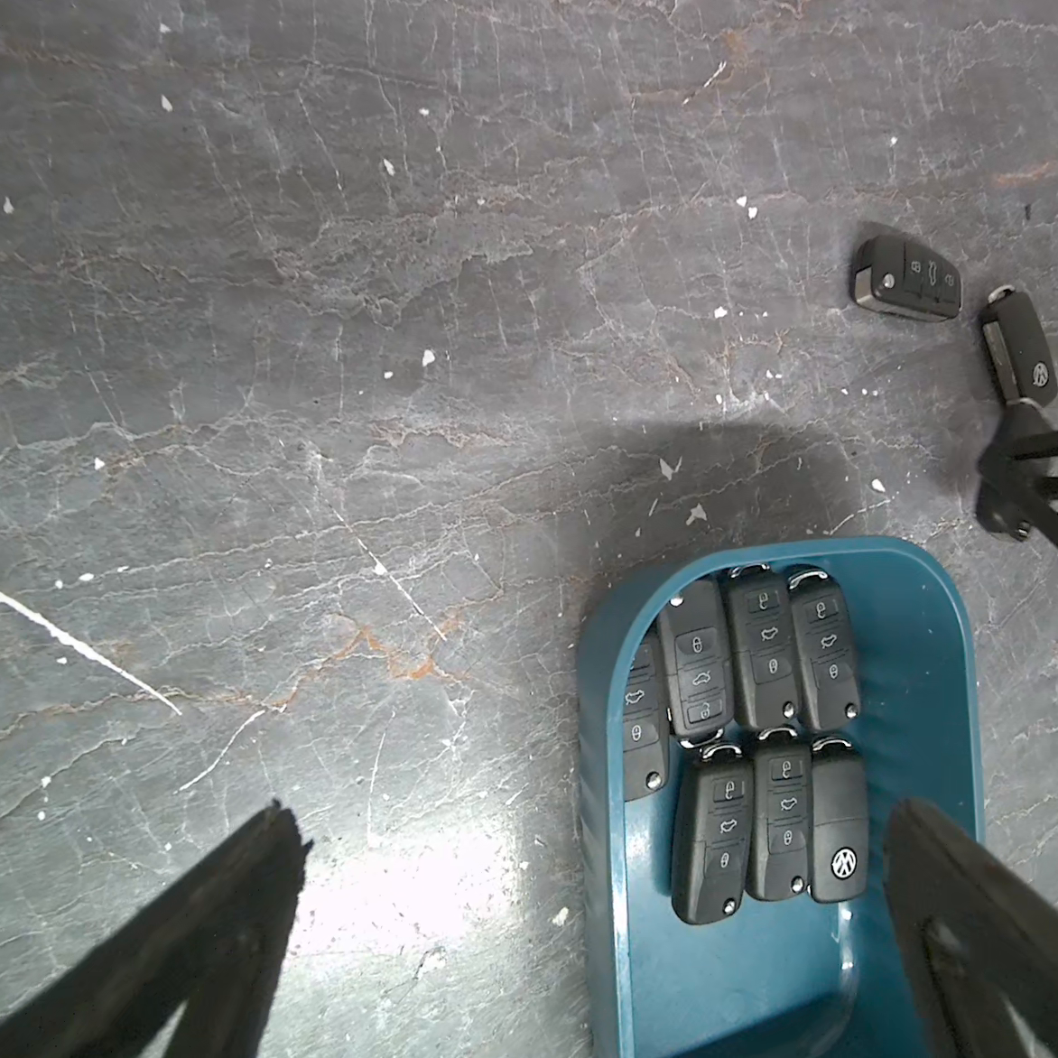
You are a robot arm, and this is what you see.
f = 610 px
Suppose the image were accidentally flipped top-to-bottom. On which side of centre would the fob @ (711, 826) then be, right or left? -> Right
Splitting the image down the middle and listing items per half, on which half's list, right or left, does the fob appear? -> Right
